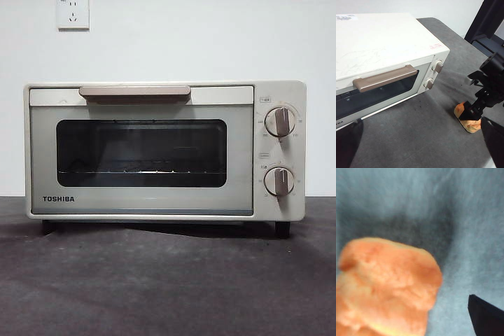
If the end effector should aim straight at the bread @ column 383, row 299, what in-plane move is needed? In inches, please.
left by 0.2 / up by 0.4
